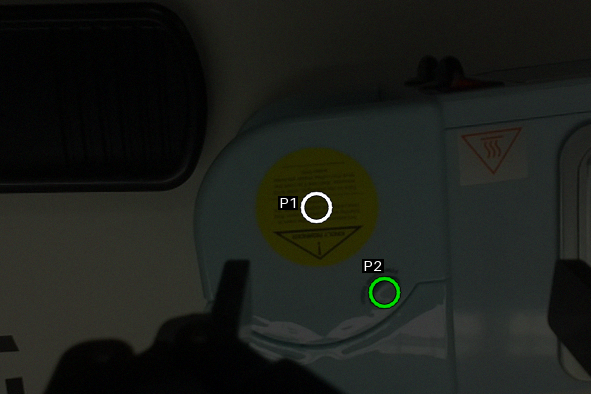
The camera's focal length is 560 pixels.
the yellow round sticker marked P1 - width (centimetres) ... 7
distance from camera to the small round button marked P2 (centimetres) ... 31
